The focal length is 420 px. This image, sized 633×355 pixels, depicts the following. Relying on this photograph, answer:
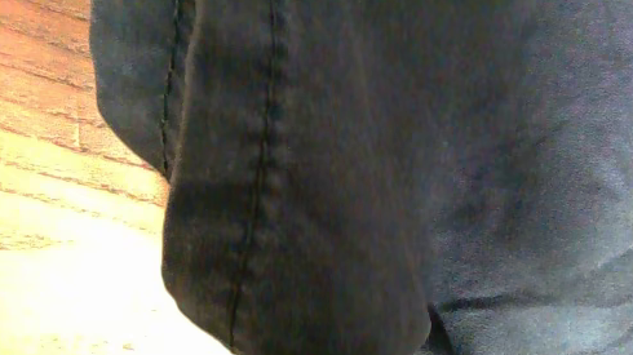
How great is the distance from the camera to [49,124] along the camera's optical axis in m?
0.097

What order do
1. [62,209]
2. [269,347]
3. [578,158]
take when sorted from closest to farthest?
[269,347] < [62,209] < [578,158]

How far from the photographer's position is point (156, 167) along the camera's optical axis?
0.335ft

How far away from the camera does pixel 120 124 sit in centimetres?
9.8

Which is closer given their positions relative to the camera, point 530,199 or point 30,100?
point 30,100

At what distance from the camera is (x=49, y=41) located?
93mm

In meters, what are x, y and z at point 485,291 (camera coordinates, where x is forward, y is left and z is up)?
(0.128, -0.053, -0.036)

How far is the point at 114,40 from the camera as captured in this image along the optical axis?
0.093 meters

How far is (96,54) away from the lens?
0.308 ft

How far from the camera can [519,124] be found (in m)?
0.120

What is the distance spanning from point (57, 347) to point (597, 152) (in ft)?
0.546

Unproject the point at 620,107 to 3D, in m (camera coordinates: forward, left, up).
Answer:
(0.125, -0.093, 0.021)

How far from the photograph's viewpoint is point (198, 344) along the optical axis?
120 mm

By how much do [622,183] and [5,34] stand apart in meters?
0.171

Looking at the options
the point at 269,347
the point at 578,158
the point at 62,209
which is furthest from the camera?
the point at 578,158

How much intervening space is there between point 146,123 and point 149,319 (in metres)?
0.055

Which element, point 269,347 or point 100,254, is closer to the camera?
point 269,347

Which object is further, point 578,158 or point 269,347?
point 578,158

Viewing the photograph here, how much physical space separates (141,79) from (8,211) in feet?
0.152

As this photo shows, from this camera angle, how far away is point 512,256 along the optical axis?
12.8 cm

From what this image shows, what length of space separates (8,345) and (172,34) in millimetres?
93

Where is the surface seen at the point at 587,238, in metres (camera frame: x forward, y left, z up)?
(0.130, -0.087, -0.020)

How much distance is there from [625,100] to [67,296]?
16.9cm
